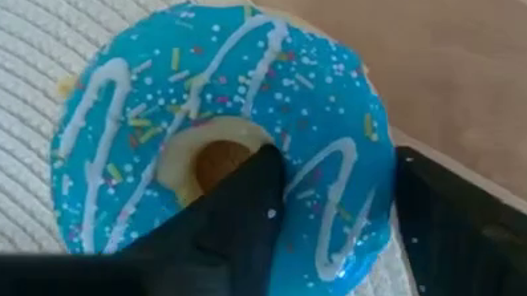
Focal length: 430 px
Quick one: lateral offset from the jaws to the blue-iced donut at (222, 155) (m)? 0.031m left
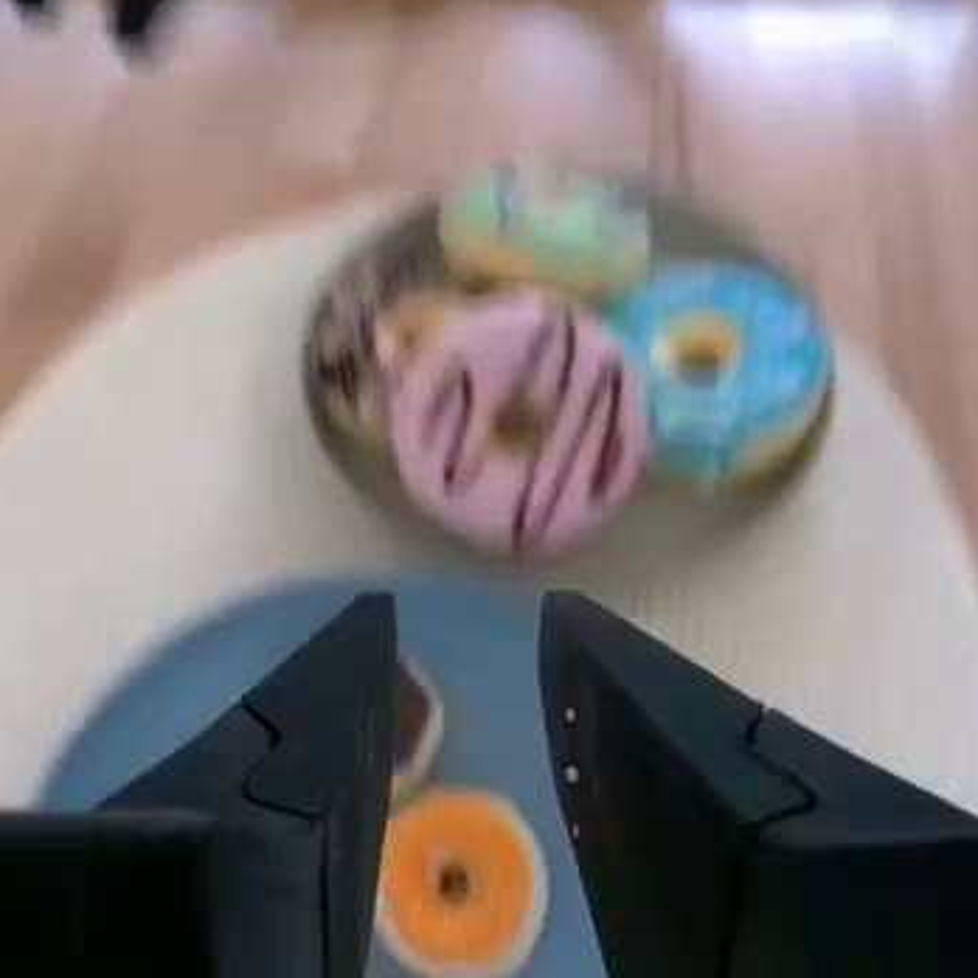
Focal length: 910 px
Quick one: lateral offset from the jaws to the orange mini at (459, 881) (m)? 0.016m right
